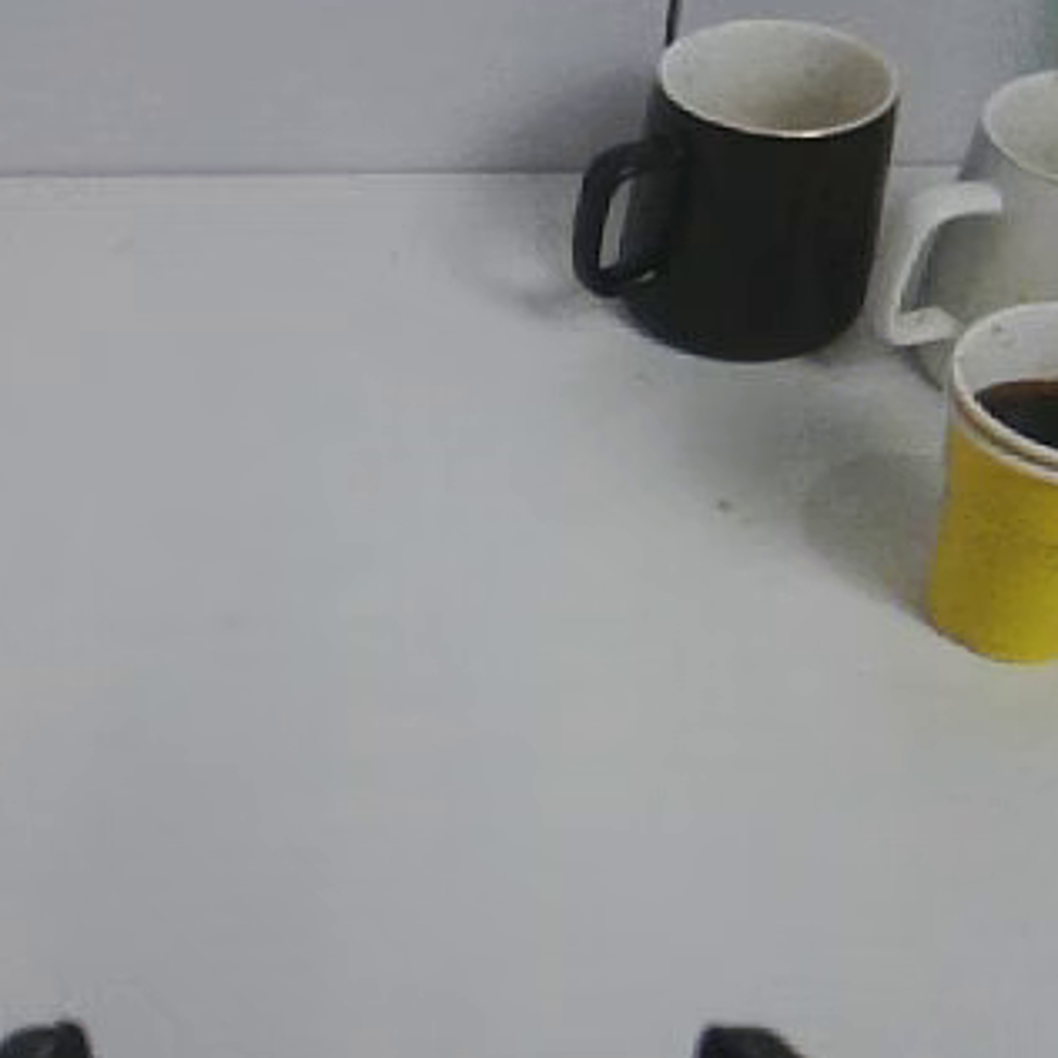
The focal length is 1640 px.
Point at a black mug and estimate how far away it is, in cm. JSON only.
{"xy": [754, 175], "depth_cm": 54.3}
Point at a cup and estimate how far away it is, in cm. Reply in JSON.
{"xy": [1042, 517], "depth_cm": 44.5}
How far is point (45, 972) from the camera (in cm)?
41.6
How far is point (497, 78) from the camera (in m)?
0.66
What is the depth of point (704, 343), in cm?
59.2
